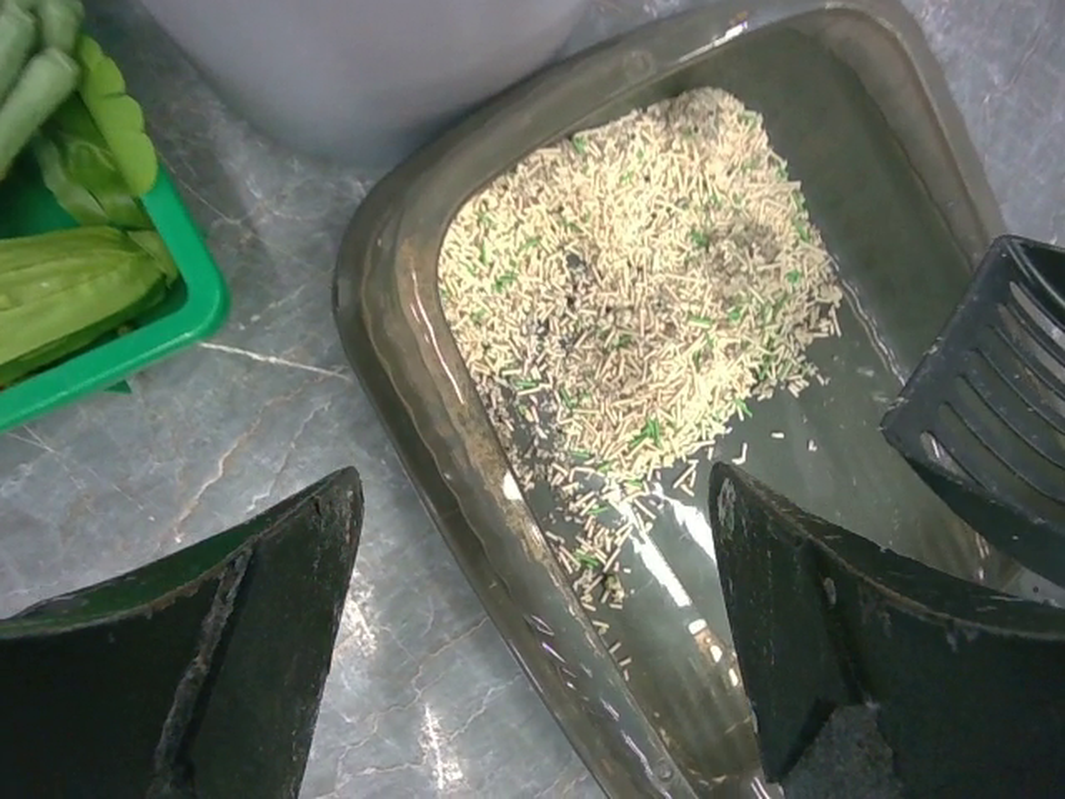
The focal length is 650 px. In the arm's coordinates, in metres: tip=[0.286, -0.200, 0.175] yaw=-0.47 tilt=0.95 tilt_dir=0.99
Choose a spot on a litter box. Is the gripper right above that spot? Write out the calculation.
Litter box: at (844, 84)
Where the gripper would land: (499, 474)
Gap right in the image ≈ 0.166 m
Gap up in the image ≈ 0.179 m
Image right, in the arm's axes = (cos(yaw), sin(yaw)) = (cos(-0.47), sin(-0.47)) = (0.892, -0.453)
Image up, in the arm's axes = (-sin(yaw), cos(yaw)) = (0.453, 0.892)
Move = gap right × image right + gap up × image up = 0.166 × (0.892, -0.453) + 0.179 × (0.453, 0.892) = (0.229, 0.084) m
Target = tip + move = (0.286, -0.200) + (0.229, 0.084) = (0.515, -0.116) m
Length of the move = √(0.229² + 0.084²) = 0.244 m
Lined up (within 0.02 m)? 0.244 ≥ 0.02, so no
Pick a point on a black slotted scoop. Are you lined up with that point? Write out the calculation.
Black slotted scoop: at (977, 416)
Where the gripper would land: (499, 474)
Gap right in the image ≈ 0.120 m
Gap up in the image ≈ 0.016 m
Image right, in the arm's axes = (cos(yaw), sin(yaw)) = (cos(-0.47), sin(-0.47)) = (0.892, -0.453)
Image up, in the arm's axes = (-sin(yaw), cos(yaw)) = (0.453, 0.892)
Move = gap right × image right + gap up × image up = 0.120 × (0.892, -0.453) + 0.016 × (0.453, 0.892) = (0.114, -0.040) m
Target = tip + move = (0.286, -0.200) + (0.114, -0.040) = (0.400, -0.240) m
Length of the move = √(0.114² + (-0.040)²) = 0.121 m
Lined up (within 0.02 m)? 0.121 ≥ 0.02, so no
